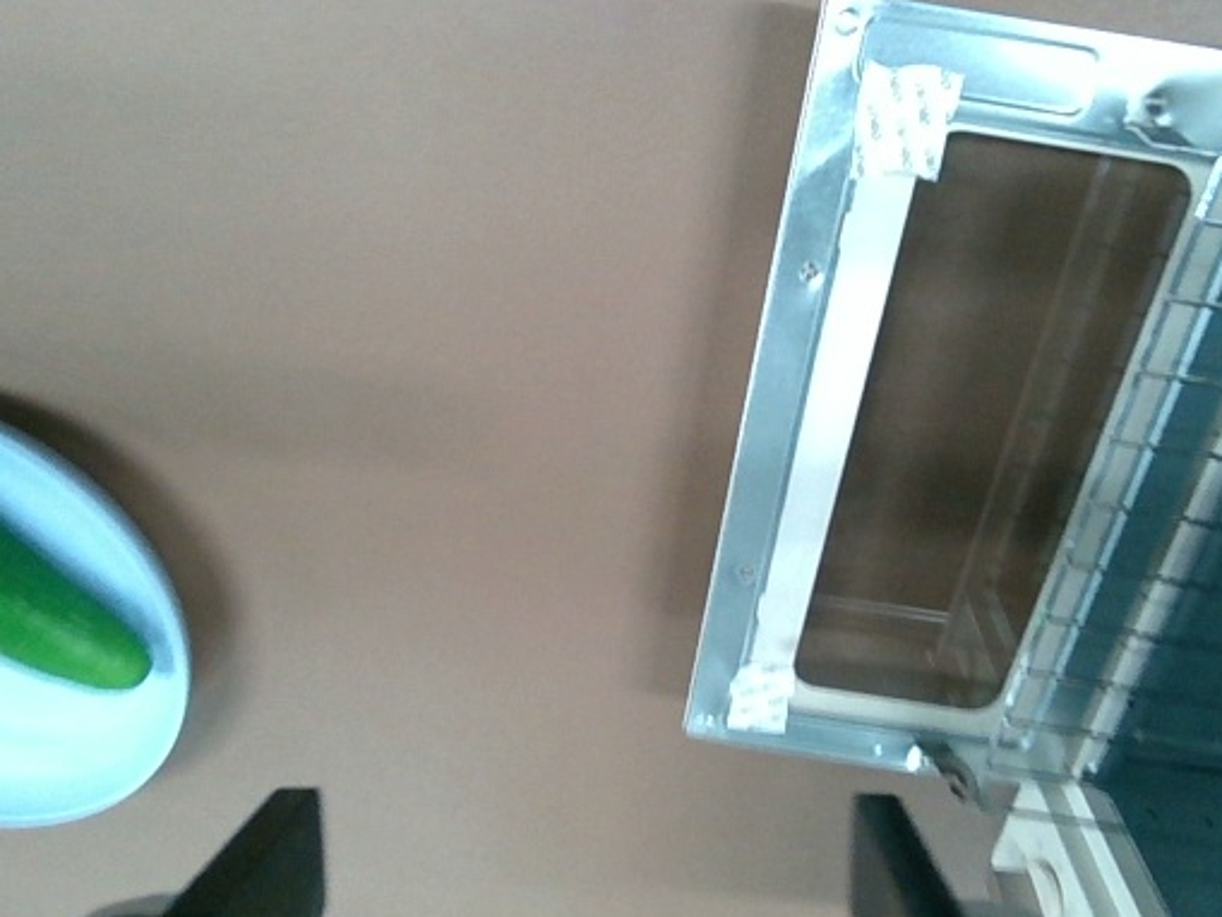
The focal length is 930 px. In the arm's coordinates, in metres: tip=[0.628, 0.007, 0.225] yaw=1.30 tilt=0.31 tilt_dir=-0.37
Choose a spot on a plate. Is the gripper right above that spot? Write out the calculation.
Plate: pixel (20, 757)
Where the gripper would land: (655, 367)
Error right in the image: about -0.316 m
Error up in the image: about -0.192 m
Image right, in the arm's axes = (cos(yaw), sin(yaw)) = (cos(1.30), sin(1.30)) = (0.267, 0.964)
Image up, in the arm's axes = (-sin(yaw), cos(yaw)) = (-0.964, 0.267)
Move = error right * image right + error up * image up = -0.316 * (0.267, 0.964) + (-0.192) * (-0.964, 0.267) = (0.101, -0.356) m
New position = tip + move = (0.628, 0.007) + (0.101, -0.356) = (0.729, -0.349) m
Length of the move = sqrt(0.101^2 + (-0.356)^2) = 0.370 m
Lined up (within 0.02 m)? 0.370 >= 0.02, so no
